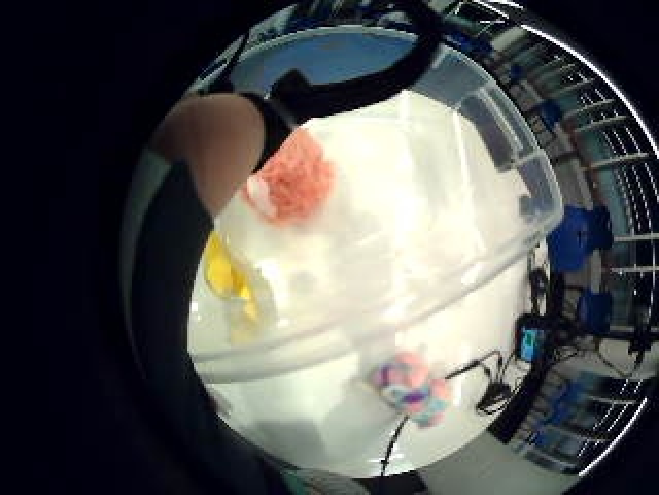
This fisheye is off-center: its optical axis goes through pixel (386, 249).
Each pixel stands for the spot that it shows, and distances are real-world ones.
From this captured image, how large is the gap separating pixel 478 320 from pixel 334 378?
0.28 m

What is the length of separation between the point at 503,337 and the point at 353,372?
1.139 ft

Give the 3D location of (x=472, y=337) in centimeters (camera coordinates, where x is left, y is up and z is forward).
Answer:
(-16.8, -17.1, 27.3)

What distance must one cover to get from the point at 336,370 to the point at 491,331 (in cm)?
31.3

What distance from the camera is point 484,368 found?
0.28 meters

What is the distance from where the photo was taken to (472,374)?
26.8 centimetres

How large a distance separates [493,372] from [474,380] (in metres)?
0.07

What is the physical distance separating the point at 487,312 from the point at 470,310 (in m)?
0.06

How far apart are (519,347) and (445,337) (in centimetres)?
27.3

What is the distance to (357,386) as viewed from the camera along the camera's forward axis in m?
0.19

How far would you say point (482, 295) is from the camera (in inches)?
11.35

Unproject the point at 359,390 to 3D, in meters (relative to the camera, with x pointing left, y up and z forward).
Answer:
(0.041, -0.214, 0.194)

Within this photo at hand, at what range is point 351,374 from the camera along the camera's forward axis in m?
0.20

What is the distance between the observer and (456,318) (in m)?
0.26

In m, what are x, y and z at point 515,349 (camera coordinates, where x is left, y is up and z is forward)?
(-0.346, -0.267, 0.308)

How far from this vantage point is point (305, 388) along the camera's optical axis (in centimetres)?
17.2

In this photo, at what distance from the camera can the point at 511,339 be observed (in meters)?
0.31

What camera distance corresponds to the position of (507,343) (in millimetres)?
307
